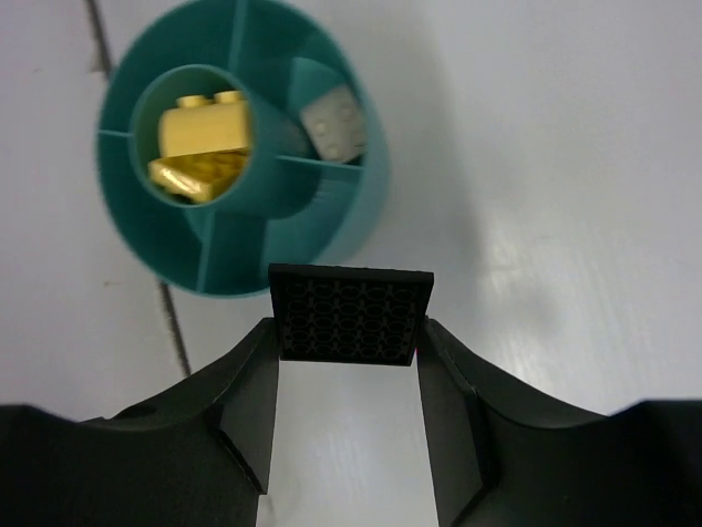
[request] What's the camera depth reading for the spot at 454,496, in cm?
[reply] 9.9 centimetres
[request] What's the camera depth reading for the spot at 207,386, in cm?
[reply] 9.1 centimetres
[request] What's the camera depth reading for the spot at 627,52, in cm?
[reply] 25.1 centimetres
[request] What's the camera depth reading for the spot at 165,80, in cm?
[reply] 19.4 centimetres
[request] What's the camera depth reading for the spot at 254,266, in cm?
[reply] 27.0 centimetres
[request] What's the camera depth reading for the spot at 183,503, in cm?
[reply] 6.5 centimetres
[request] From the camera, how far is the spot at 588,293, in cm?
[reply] 26.1 centimetres
